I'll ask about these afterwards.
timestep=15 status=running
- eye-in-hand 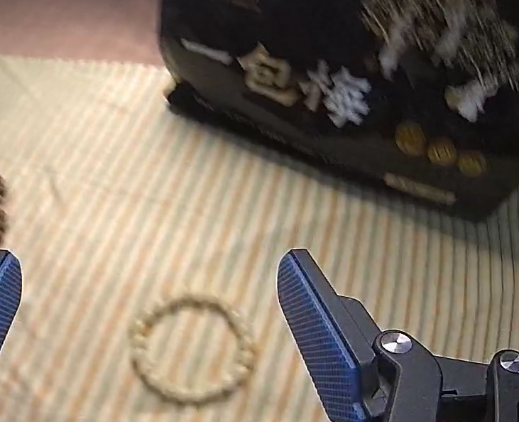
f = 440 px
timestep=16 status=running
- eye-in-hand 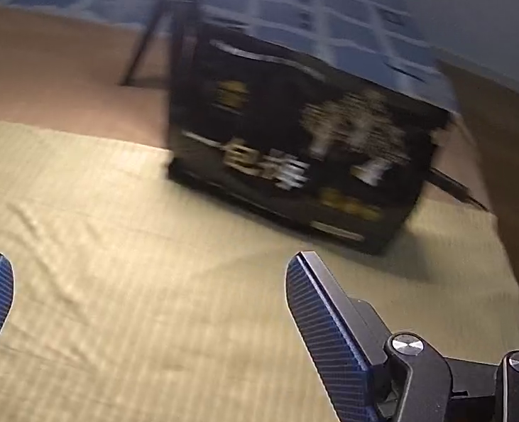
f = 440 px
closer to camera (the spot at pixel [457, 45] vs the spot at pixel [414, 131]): The spot at pixel [414, 131]
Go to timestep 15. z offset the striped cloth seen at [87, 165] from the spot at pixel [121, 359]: 0.053 m
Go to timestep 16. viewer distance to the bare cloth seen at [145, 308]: 0.317 m
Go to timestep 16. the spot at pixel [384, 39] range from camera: 0.844 m
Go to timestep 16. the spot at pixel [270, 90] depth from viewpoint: 0.353 m
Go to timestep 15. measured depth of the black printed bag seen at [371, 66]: 0.215 m
